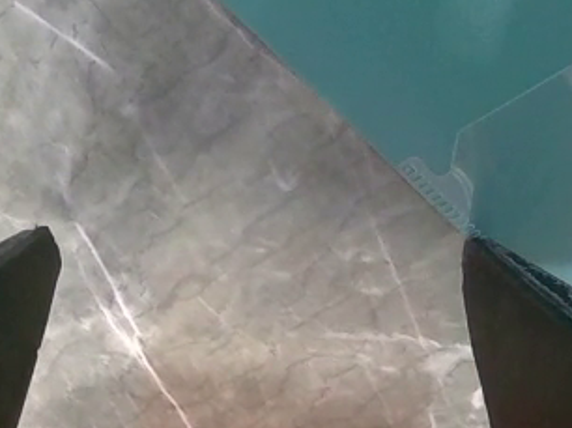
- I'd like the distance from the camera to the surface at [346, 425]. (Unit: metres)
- The camera is separated from the surface at [346, 425] by 0.196 m.
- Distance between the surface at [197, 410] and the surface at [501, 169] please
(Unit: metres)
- Measured in 3D, the distance from the surface at [197, 410] to the surface at [501, 169] is 0.109 m.
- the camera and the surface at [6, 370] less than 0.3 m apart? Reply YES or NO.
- YES
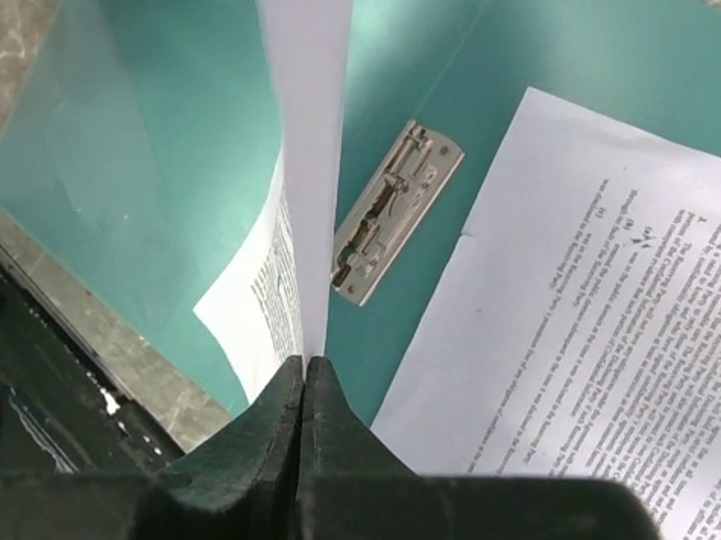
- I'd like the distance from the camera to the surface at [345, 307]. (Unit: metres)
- The camera is separated from the surface at [345, 307] by 0.331 m.
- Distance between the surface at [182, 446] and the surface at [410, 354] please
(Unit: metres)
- Measured in 3D, the distance from the surface at [182, 446] to the surface at [410, 354] is 0.162 m.
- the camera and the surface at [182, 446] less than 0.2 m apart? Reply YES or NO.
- NO
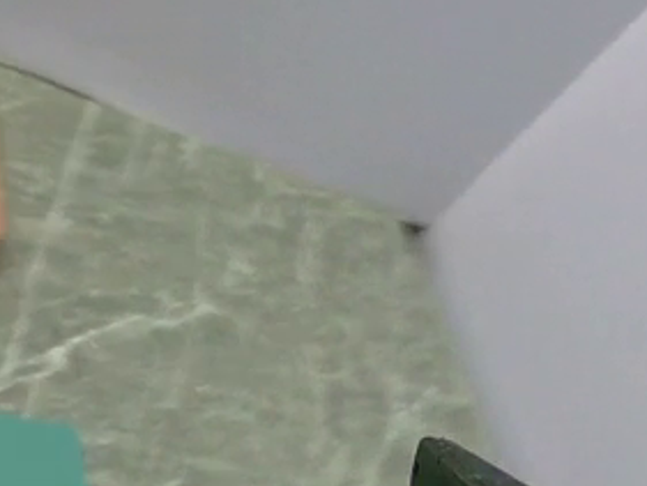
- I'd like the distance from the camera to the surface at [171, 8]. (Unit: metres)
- The camera is separated from the surface at [171, 8] by 0.702 m.
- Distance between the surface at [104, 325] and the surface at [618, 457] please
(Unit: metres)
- Measured in 3D, the distance from the surface at [104, 325] to the surface at [618, 457] is 0.389 m.
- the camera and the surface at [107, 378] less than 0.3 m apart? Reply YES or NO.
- NO
